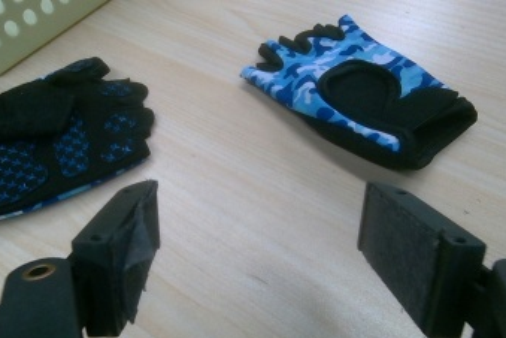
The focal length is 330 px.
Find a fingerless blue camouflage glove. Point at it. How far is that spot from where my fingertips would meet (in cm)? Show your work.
Where the fingertips would meet: at (254, 198), depth ≈ 11.2 cm
Fingerless blue camouflage glove: at (378, 106), depth ≈ 17.8 cm
Ahead = object depth - fingertip depth = 17.8 - 11.2 = 6.6 cm
Right of the fingertips ≈ 7.3 cm
Down from the fingertips ≈ -4.6 cm
Total distance = √(ahead² + right² + down²) = √(6.6² + 7.3² + (-4.6)²) = 10.9 cm
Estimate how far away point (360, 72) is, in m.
0.19
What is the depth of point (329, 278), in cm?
13.8
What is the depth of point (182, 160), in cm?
17.6
